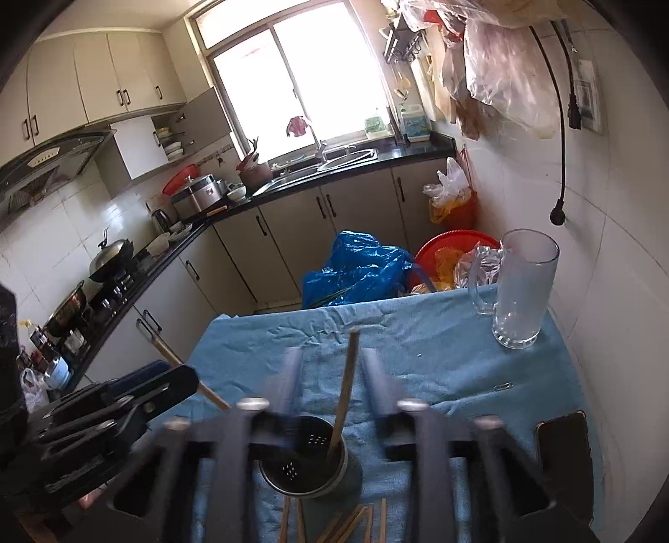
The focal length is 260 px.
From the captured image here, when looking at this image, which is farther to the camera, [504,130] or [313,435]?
[504,130]

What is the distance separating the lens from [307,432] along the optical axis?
0.217 m

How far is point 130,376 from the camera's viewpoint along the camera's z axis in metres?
0.128

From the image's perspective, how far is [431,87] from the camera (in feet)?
2.896

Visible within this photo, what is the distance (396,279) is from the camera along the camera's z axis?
63.9 centimetres

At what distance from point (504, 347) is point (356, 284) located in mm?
394

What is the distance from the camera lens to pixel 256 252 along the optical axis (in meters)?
1.533

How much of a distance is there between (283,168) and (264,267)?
2.430 ft

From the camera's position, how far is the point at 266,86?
4.565ft

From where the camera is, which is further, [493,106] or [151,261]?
[151,261]

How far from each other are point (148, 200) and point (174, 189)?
0.764ft

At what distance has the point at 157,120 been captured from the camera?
1.312 m

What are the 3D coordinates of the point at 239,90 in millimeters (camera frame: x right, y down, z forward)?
(-681, -1493, 1416)

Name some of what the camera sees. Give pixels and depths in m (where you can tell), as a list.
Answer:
- glass mug (523, 292)
- dark phone (564, 442)
- paper clip (504, 386): 0.256 m

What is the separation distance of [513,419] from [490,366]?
0.086 m

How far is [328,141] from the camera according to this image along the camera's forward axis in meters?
1.583

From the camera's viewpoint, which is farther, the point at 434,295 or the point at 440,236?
the point at 440,236

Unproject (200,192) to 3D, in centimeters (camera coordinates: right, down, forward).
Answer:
(-78.1, -57.7, 132.9)
